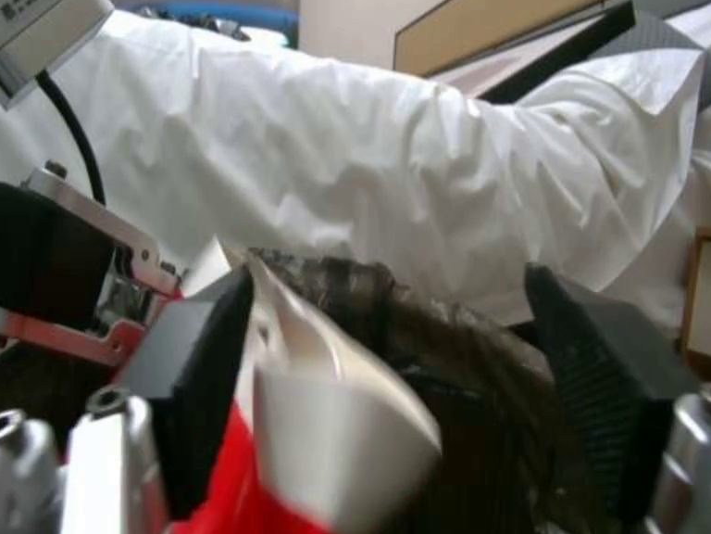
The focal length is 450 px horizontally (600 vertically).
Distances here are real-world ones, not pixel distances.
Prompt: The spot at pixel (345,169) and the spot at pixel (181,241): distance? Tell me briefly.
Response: About 167 millimetres apart.

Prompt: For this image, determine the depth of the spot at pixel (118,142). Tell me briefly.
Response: Depth: 384 millimetres.

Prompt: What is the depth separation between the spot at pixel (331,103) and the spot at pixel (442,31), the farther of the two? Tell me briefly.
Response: Approximately 1578 millimetres.

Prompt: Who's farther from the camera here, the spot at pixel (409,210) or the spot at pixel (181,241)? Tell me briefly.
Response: I'd go with the spot at pixel (409,210).

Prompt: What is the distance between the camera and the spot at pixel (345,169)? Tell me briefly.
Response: Its depth is about 460 millimetres.

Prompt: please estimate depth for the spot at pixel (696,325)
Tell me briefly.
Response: Around 771 millimetres.

